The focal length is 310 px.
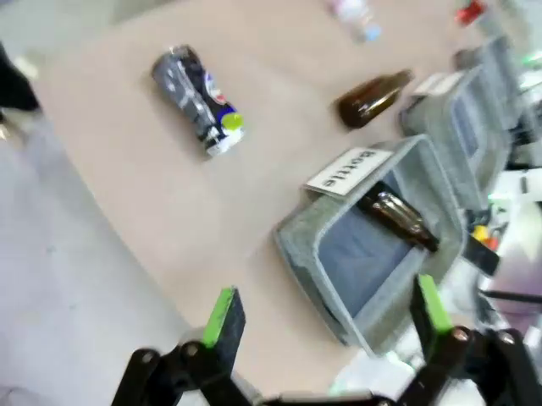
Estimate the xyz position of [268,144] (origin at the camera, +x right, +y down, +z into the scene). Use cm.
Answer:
(-0.3, -8.5, 40.5)

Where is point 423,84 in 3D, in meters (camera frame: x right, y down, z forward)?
(0.318, -0.259, 0.553)

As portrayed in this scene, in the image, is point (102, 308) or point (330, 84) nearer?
point (330, 84)

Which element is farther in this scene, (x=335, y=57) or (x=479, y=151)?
(x=479, y=151)

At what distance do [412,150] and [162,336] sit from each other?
103.0 centimetres

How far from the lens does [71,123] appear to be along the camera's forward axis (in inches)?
11.74

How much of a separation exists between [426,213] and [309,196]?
0.244 metres

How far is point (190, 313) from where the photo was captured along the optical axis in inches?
13.80

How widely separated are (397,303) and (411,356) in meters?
0.339

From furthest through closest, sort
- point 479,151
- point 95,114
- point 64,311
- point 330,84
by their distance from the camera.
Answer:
point 64,311, point 479,151, point 330,84, point 95,114

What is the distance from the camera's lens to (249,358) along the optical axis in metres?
0.379

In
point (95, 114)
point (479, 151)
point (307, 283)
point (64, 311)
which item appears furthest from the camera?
point (64, 311)

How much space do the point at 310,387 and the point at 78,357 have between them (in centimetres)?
94.2

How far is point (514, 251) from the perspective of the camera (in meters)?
0.848

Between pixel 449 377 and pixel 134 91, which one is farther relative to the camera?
pixel 134 91

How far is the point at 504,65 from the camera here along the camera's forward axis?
701mm

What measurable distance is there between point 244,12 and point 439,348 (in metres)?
0.479

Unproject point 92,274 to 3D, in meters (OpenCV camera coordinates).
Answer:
(-0.628, 0.236, 0.938)

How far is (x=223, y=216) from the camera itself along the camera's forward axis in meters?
0.373

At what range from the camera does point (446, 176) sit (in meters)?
0.488

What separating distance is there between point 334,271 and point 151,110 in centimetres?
33.1

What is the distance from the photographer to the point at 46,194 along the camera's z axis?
2.850ft

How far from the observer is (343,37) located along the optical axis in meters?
0.482
